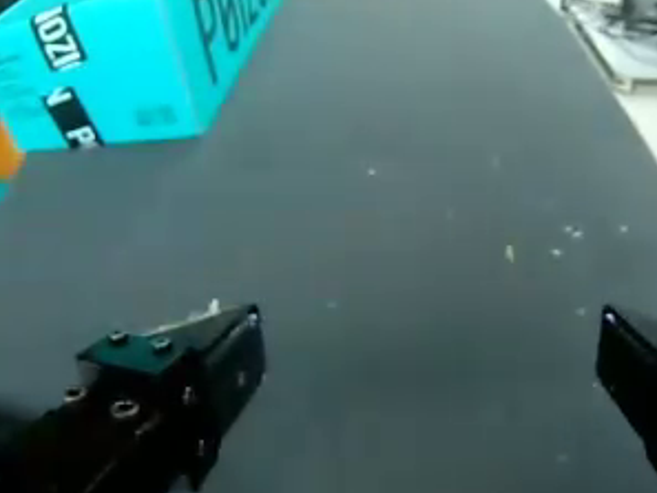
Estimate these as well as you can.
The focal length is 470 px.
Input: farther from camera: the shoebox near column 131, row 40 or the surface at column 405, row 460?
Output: That would be the shoebox near column 131, row 40.
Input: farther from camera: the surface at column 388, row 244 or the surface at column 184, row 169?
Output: That would be the surface at column 184, row 169.
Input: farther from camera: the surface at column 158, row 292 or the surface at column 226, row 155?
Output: That would be the surface at column 226, row 155.
